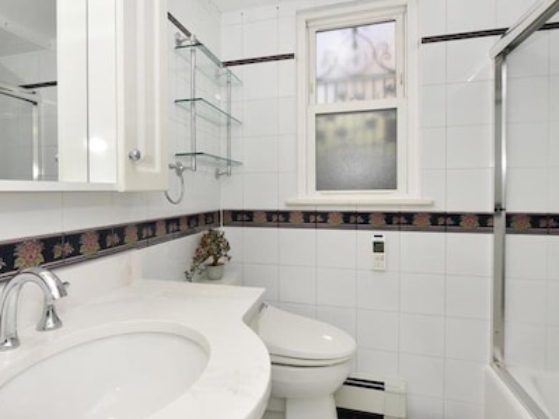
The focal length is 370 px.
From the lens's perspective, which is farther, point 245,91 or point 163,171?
point 245,91

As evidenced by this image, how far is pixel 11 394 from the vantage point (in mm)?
617

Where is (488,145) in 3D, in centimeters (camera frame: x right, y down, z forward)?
(96, -31, 183)

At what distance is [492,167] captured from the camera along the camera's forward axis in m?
1.83

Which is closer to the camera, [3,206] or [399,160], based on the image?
[3,206]

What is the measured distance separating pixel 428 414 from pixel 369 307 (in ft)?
1.82

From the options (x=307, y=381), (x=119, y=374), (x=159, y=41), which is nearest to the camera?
(x=119, y=374)

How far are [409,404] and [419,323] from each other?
0.40 metres

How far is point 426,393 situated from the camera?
190cm

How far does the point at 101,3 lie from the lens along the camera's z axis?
944 millimetres

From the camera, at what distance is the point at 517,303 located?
183cm

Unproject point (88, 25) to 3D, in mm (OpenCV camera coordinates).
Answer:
(-535, -513, 949)

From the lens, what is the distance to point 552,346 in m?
1.80

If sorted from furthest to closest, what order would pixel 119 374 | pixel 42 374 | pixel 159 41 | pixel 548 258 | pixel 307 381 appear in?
pixel 548 258 > pixel 307 381 > pixel 159 41 > pixel 119 374 > pixel 42 374

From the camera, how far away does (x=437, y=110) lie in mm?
1863

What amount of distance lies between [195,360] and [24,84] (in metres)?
0.76

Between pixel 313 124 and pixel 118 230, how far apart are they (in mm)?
1242

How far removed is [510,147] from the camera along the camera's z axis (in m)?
1.80

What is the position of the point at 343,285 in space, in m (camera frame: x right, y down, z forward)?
(0.32, 0.39, 1.96)

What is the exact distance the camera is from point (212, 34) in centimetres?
194

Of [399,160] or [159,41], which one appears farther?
[399,160]

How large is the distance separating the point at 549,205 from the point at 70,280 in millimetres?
1976

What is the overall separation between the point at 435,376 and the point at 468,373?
0.15 metres
